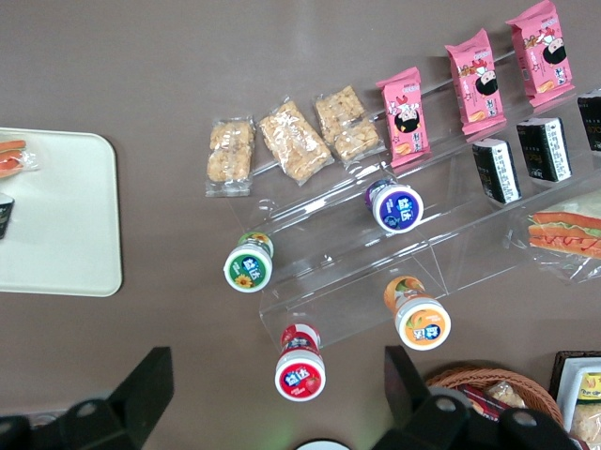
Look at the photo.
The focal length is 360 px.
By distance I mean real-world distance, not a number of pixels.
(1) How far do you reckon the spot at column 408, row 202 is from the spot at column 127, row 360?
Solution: 55.7 centimeters
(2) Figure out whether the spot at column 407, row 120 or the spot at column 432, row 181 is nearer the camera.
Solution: the spot at column 407, row 120
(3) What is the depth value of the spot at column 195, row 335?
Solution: 62.9 centimeters
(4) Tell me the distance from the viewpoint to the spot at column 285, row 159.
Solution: 52.8 centimeters
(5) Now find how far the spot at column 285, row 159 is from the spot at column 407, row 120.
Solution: 17.8 centimeters
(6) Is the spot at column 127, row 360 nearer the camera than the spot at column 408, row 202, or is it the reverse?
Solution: the spot at column 408, row 202
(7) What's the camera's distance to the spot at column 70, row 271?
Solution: 59.8 centimeters
